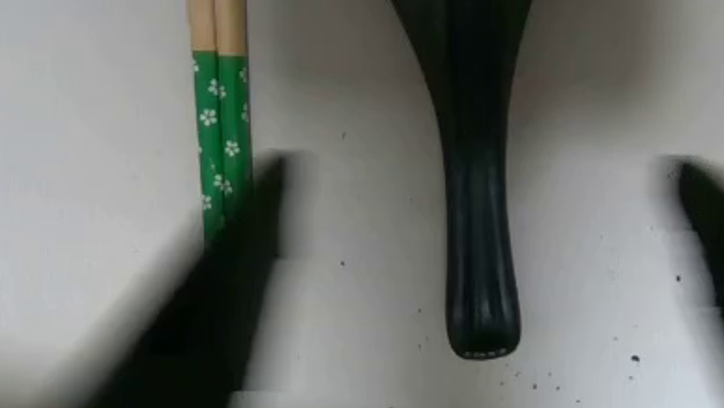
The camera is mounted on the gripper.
Input: Order pixel (341, 30) and the spoon at (472, 131) by distance to the camera: which is closest?
Output: spoon at (472, 131)
Input: Say the depth of pixel (580, 64). (Unit: centimetres) Leave out the unit.
Output: 15.6
Input: How far into the scene is pixel (28, 79), counting from the camera? (Unit: centimetres) Leave out the unit.
Output: 18.1
Input: Please tell me the depth of pixel (317, 75) as seen from the camera. (Unit: centimetres) Leave out the unit.
Output: 16.9
Input: Has pixel (332, 184) got more than 8.7 centimeters of space between it and the camera? Yes or no?
Output: yes
Input: What's the z-distance of pixel (442, 216) from the camera? (Unit: centimetres) Leave out the unit.
Output: 17.6
Input: How far off is pixel (700, 98) from whoever took this picture? (Unit: centimetres) Leave out the unit.
Output: 15.2
Input: Can you measure pixel (700, 98) to pixel (332, 184)? (Unit: centimetres) Leave out the unit.
Output: 10.4
